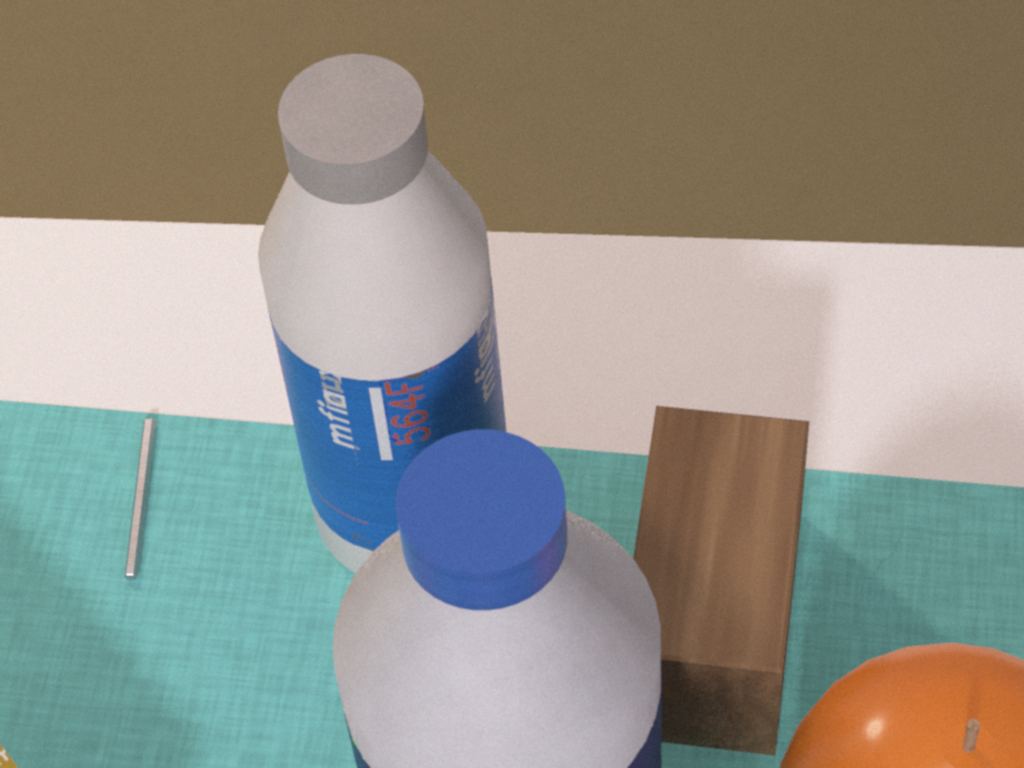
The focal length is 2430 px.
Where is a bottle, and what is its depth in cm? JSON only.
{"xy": [374, 295], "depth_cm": 51.6}
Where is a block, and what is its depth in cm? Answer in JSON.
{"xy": [722, 570], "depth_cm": 55.7}
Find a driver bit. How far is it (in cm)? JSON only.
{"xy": [140, 500], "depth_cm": 62.4}
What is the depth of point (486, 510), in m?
0.43
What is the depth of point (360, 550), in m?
0.60
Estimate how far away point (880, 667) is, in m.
0.52
